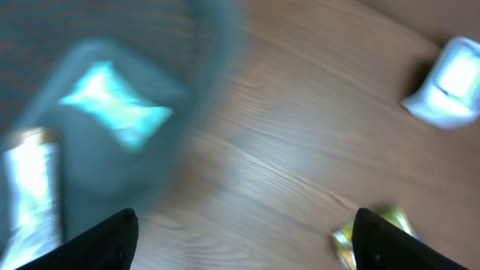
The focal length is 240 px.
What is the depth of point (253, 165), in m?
0.443
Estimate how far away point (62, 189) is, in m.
0.374
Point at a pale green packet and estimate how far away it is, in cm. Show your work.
Pixel: (103, 96)
Edge pixels: (80, 79), (152, 134)
Apparent size = √((152 - 80)² + (134 - 79)²) = 91 px
Actual size ≈ 14.6 cm
Distance = focal length × actual size / apparent size = 240 × 14.6 / 91 = 38.5 cm
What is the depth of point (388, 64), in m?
0.490
